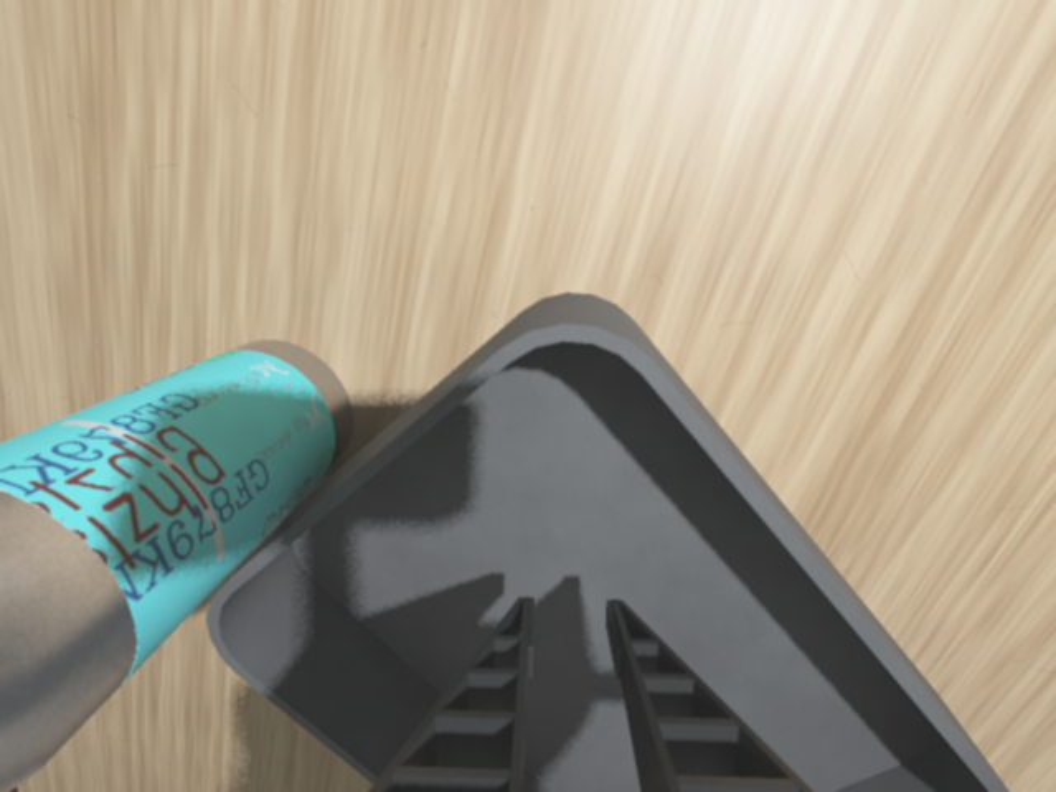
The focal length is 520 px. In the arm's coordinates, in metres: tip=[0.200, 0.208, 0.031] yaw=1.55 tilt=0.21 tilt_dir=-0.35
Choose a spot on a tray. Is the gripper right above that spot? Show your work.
Tray: at (571, 535)
Where the gripper would land: (571, 536)
Error right in the image ≈ 0.000 m
Error up in the image ≈ 0.000 m
Image right, in the arm's axes = (cos(yaw), sin(yaw)) = (cos(1.55), sin(1.55)) = (0.021, 1.000)
Image up, in the arm's axes = (-sin(yaw), cos(yaw)) = (-1.000, 0.021)
Move = error right · image right + error up · image up = 0.000 · (0.021, 1.000) + 0.000 · (-1.000, 0.021) = (0.000, 0.000) m
Goal = tip + move = (0.200, 0.208) + (0.000, 0.000) = (0.200, 0.208) m
Length of the move = √(0.000² + 0.000²) = 0.000 m
Lined up (within 0.02 m)? 0.000 < 0.02, so yes
